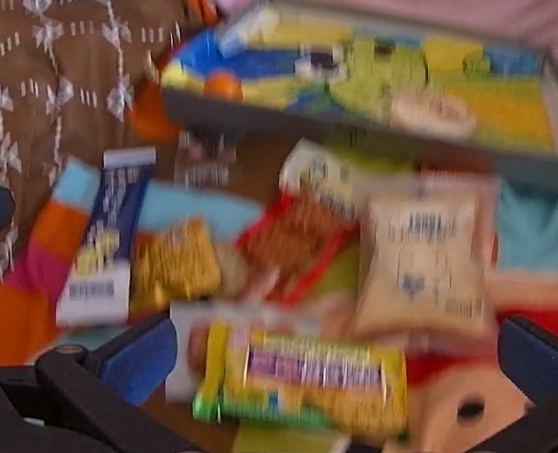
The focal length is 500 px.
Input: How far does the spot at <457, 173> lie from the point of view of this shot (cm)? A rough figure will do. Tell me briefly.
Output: Close to 36 centimetres.
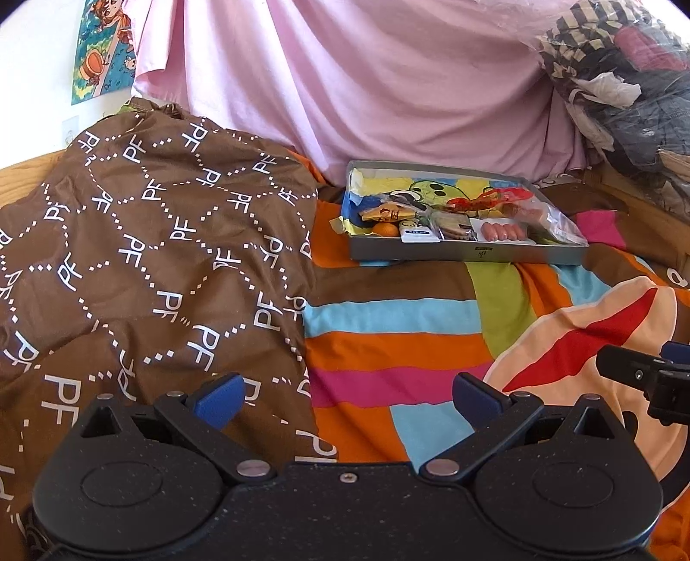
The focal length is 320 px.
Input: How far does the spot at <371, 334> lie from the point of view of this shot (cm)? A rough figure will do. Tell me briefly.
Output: Close to 31 centimetres.
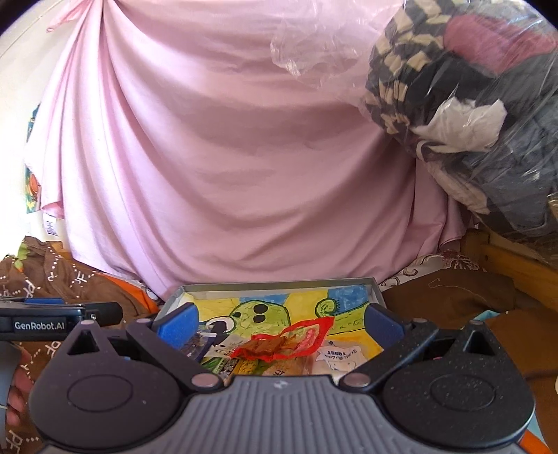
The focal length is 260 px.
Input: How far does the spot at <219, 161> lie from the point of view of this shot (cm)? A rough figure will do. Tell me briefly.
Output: Close to 45 centimetres.
